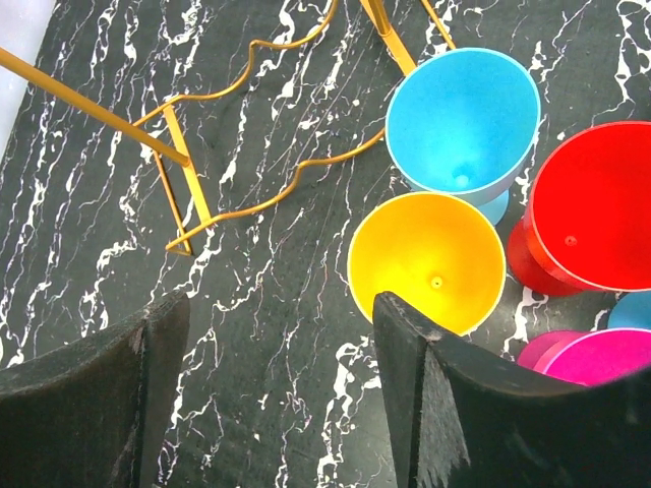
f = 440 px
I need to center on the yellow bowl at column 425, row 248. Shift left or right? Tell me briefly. Right, I think.
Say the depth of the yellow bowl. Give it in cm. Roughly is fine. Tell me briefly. About 30 centimeters.
